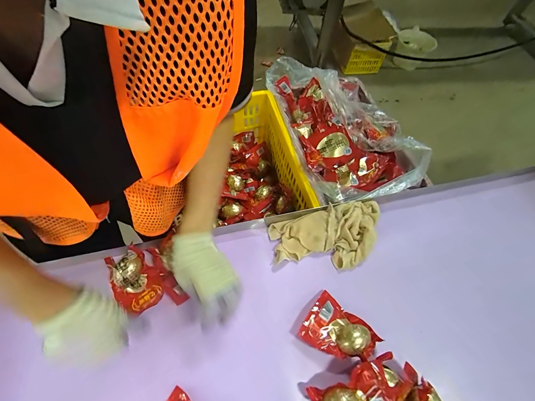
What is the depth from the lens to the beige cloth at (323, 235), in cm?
50.8
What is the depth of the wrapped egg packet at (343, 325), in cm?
42.5
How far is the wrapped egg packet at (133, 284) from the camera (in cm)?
44.3
